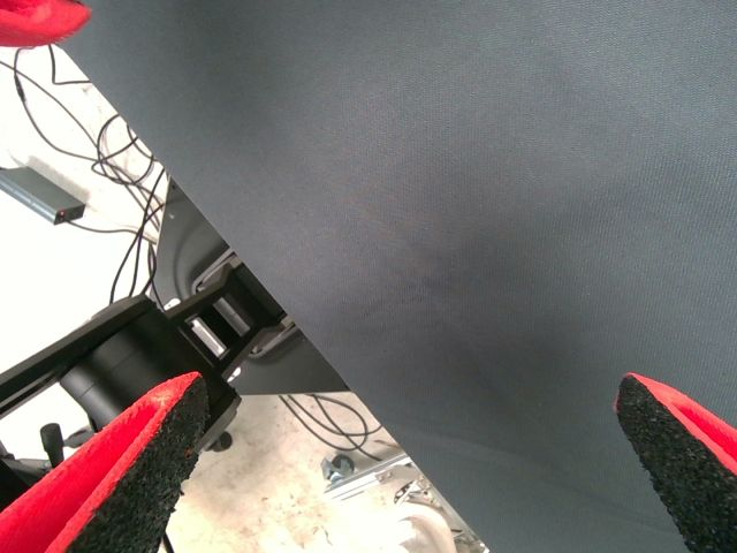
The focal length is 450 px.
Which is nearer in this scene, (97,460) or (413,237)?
(97,460)

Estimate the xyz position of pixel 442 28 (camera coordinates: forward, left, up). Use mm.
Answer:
(162, -26, 94)

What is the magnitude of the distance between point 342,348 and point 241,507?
1667 mm

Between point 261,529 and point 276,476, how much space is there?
0.285 meters

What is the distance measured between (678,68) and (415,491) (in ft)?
4.460

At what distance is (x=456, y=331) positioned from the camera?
20.1 centimetres

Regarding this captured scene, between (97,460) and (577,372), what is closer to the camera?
(97,460)

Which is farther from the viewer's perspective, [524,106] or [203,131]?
[203,131]

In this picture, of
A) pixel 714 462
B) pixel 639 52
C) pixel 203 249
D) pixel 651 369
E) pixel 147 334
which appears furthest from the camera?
pixel 203 249

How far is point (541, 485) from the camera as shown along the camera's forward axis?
0.219m

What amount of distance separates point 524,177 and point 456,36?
0.058 meters

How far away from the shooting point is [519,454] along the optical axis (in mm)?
216

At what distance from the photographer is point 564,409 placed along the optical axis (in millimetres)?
202

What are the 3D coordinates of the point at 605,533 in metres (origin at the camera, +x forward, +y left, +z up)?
(0.221, -0.117, -0.126)

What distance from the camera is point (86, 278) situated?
1405 mm

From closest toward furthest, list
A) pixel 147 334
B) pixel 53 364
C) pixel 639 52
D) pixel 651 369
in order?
pixel 639 52 < pixel 651 369 < pixel 53 364 < pixel 147 334

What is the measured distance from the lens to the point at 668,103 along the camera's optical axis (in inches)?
6.06

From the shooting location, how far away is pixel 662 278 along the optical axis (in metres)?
0.173

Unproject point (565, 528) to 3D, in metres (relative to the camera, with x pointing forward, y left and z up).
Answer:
(0.225, -0.099, -0.125)

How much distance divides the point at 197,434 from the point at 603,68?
0.566 ft

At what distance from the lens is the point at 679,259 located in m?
0.170

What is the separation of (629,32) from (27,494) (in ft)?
0.658

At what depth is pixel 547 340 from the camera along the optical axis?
0.633 ft
